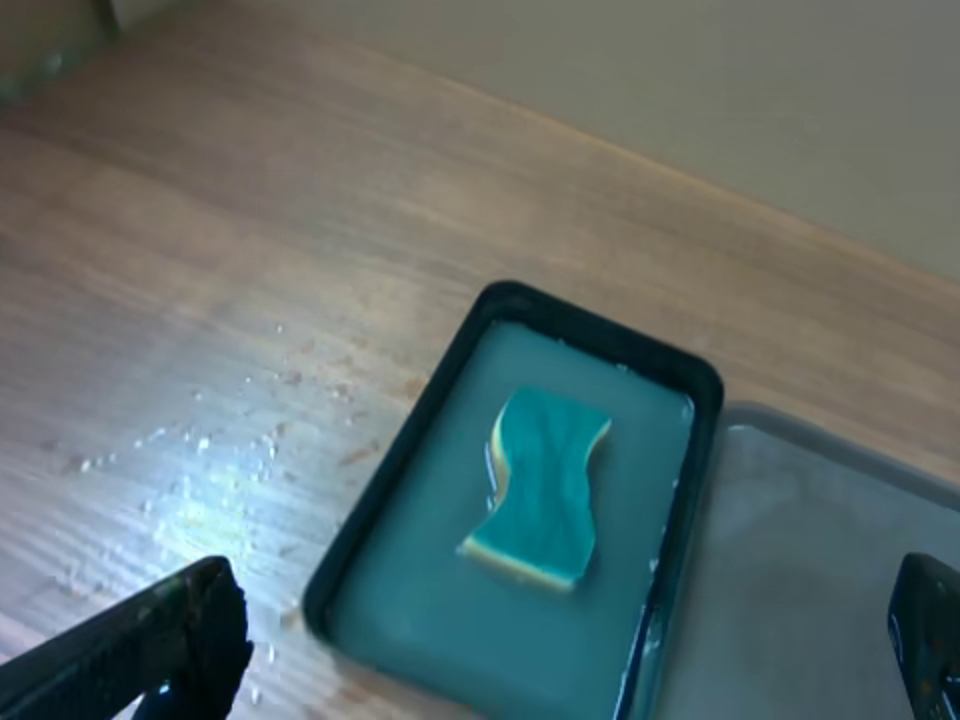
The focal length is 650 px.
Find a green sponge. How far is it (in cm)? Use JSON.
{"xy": [535, 539], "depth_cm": 37.3}
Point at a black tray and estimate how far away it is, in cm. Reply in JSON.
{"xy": [513, 303], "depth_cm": 48.0}
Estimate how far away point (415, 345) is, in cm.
47.1
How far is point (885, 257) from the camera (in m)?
0.65
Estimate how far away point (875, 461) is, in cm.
48.4
